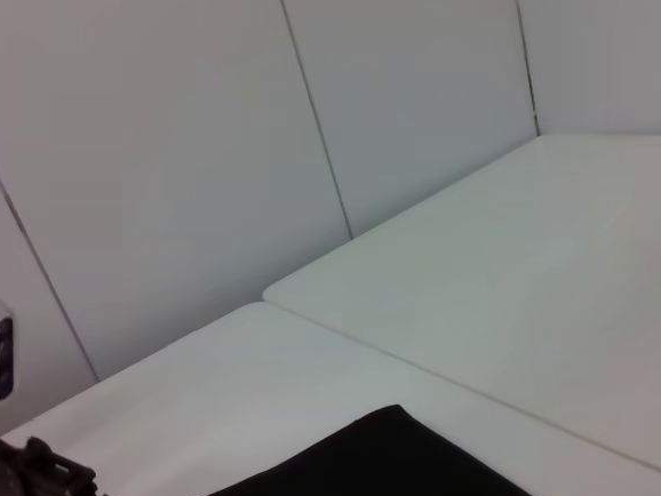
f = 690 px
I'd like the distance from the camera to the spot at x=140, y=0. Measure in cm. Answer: 81.0 cm
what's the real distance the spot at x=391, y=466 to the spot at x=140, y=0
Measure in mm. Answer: 595 mm
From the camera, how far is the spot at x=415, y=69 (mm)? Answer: 1003 mm
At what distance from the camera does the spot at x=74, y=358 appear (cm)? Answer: 86.1 cm
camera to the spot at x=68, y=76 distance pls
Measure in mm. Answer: 791 mm
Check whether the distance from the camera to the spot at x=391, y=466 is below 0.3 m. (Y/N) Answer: N
